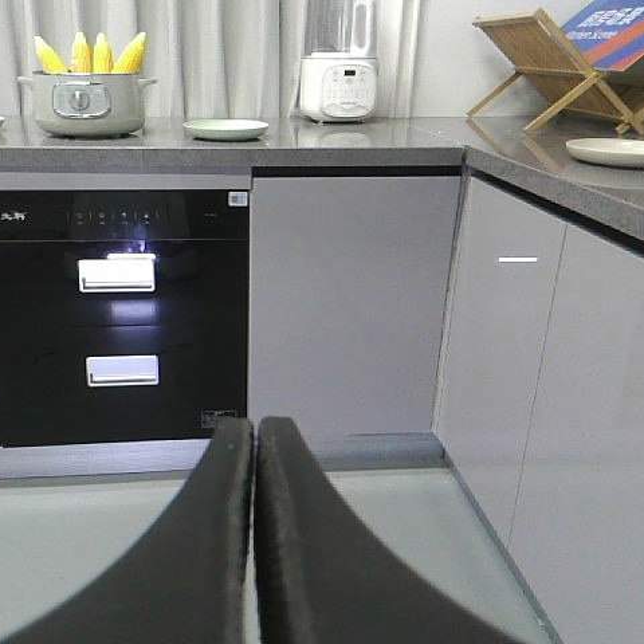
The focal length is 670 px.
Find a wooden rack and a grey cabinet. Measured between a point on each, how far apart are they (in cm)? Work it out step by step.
Wooden rack: pixel (553, 67), depth ≈ 169.3 cm
Grey cabinet: pixel (353, 310), depth ≈ 156.8 cm
Difference across the image ≈ 79.9 cm
Depth difference = 169.3 − 156.8 = 12.5 cm
Distance = √(difference across the image² + depth difference²) = √(79.9² + 12.5²) = 80.9 cm
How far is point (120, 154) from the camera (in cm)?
138.7
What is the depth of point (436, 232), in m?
1.510
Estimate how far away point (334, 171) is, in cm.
144.6
